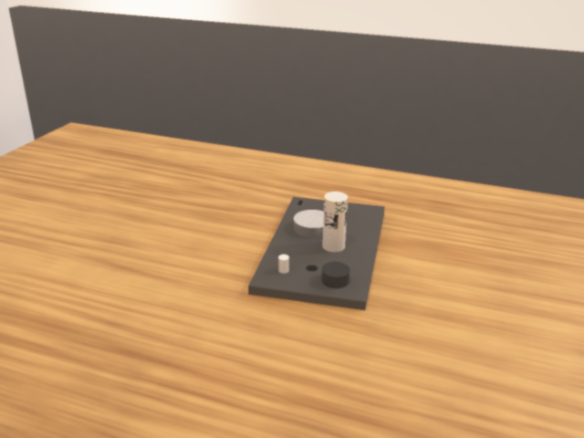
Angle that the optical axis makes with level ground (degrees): 28
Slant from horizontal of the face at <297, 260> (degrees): 0
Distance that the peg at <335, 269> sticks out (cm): 1.1
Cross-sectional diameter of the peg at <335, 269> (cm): 2.3
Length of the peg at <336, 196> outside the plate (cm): 4.9
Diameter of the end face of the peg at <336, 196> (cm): 2.0
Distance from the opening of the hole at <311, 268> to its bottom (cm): 0.5
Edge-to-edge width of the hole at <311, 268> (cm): 1.0
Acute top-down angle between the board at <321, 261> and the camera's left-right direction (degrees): 78
